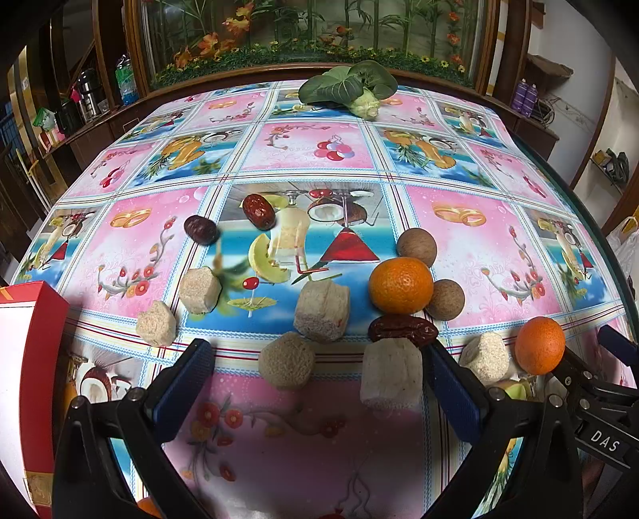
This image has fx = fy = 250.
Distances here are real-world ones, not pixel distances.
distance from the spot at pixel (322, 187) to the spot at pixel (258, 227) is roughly 6.6 cm
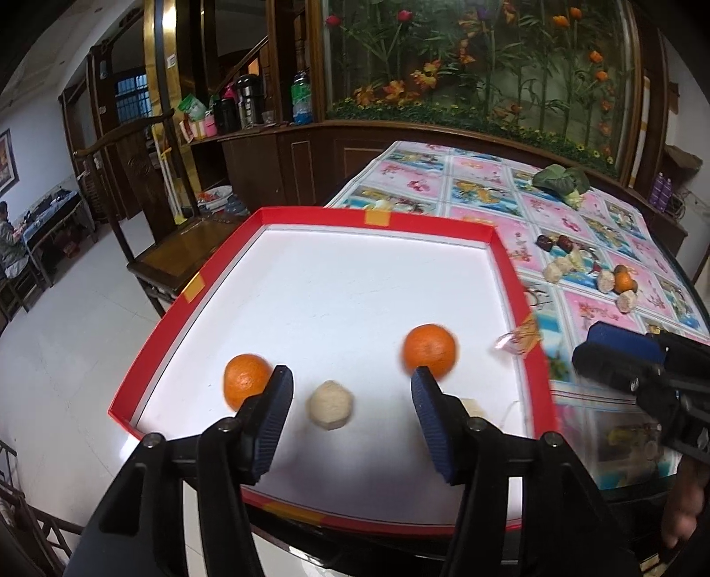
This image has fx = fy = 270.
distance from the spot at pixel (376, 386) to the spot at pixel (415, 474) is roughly 5.8 cm
